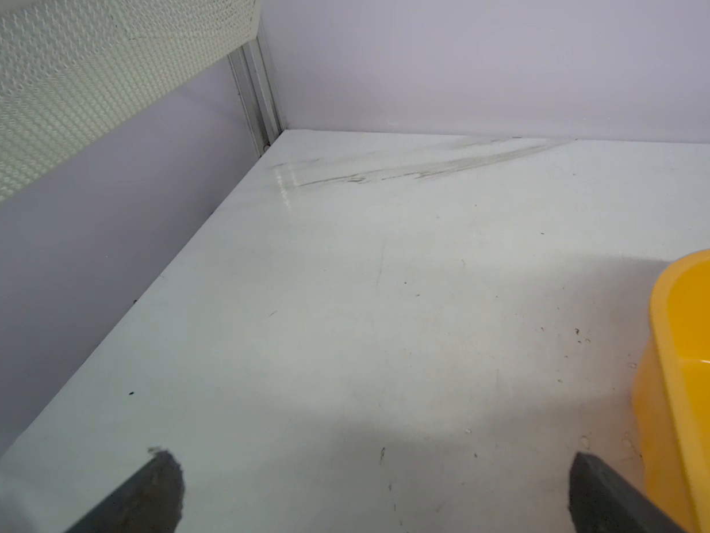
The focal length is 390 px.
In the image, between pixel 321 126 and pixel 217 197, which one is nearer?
pixel 217 197

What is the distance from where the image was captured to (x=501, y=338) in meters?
0.221

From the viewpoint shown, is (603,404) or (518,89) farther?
(518,89)

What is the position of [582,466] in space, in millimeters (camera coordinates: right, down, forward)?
(54, 44, 89)

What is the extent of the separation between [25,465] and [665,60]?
534mm

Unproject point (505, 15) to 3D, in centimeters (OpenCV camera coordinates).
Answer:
(13.9, -21.6, 34.4)

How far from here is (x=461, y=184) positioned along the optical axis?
33.5 centimetres

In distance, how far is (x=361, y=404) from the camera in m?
0.209

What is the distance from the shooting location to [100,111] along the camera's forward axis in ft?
0.536

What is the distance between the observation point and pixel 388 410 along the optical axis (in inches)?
8.05

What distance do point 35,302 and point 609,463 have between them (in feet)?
1.125

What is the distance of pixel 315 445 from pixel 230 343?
0.089 m

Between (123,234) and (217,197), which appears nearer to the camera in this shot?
(123,234)

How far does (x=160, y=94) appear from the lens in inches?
7.60

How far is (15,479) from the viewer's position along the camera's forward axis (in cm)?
21.4

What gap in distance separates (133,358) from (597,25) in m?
0.440

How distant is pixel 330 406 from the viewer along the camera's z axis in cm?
21.2

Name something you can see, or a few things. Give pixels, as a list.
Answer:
- yellow tub [673,300]
